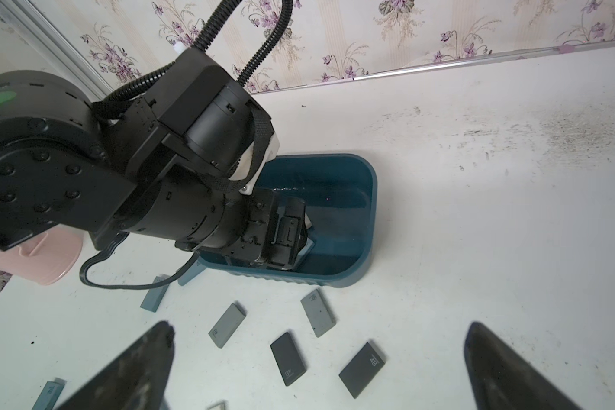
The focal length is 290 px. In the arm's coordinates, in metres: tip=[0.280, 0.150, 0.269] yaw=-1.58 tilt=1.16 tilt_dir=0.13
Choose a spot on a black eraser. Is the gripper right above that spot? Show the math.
Black eraser: at (367, 364)
Where the gripper would land: (393, 398)
Gap right in the picture ≈ -0.022 m
Gap up in the picture ≈ 0.027 m
Picture right, in the arm's axes = (cos(yaw), sin(yaw)) = (cos(-1.58), sin(-1.58)) = (-0.009, -1.000)
Picture up, in the arm's axes = (-sin(yaw), cos(yaw)) = (1.000, -0.009)
Move = gap right · picture right + gap up · picture up = -0.022 · (-0.009, -1.000) + 0.027 · (1.000, -0.009) = (0.027, 0.022) m
Goal = tip + move = (0.280, 0.150) + (0.027, 0.022) = (0.307, 0.172) m
Length of the move = √(0.027² + 0.022²) = 0.035 m
Lined up (within 0.02 m)? 0.035 ≥ 0.02, so no
